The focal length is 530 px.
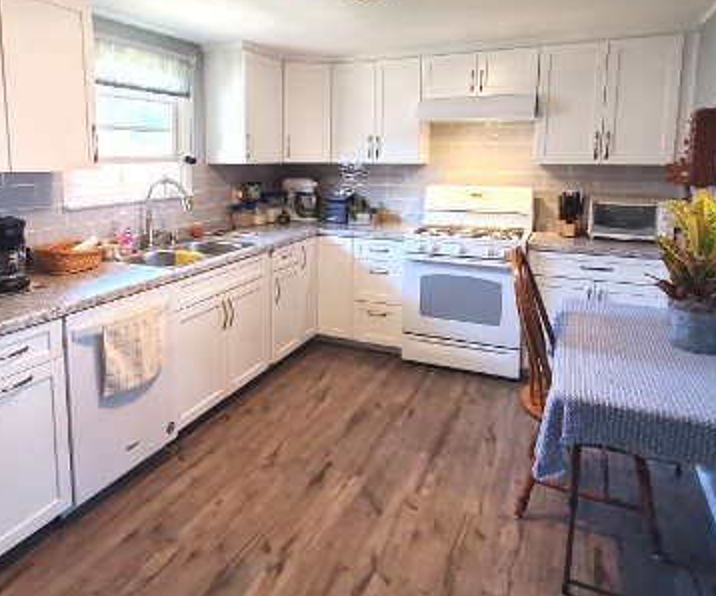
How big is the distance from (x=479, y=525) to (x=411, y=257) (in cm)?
176

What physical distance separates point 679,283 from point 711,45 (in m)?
1.71

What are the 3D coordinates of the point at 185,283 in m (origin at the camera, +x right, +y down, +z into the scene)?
(-0.87, -0.09, 2.55)

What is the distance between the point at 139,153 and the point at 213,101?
28.9 inches

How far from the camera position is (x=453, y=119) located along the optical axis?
3.68 m

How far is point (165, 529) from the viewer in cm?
218

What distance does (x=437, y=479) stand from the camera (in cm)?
263

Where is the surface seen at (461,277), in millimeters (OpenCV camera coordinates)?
(646, -168, 3560)

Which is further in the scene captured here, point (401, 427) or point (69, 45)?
point (401, 427)

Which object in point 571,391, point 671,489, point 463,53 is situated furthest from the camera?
point 463,53

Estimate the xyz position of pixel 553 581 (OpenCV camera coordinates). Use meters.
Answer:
(0.65, 0.96, 2.11)

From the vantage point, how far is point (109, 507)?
2.29 meters

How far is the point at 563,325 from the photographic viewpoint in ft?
7.75

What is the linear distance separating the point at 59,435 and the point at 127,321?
0.48m

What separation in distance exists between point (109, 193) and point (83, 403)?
133 cm

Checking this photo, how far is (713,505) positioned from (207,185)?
321cm

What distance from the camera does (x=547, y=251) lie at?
11.2ft

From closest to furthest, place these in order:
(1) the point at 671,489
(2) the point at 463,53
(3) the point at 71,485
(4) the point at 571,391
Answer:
(4) the point at 571,391 < (3) the point at 71,485 < (1) the point at 671,489 < (2) the point at 463,53

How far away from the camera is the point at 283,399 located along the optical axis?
10.7 feet

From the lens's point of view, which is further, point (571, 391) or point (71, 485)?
point (71, 485)

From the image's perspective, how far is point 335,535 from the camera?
7.33 ft

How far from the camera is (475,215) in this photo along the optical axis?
3.94 metres

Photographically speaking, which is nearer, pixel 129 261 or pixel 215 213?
pixel 129 261
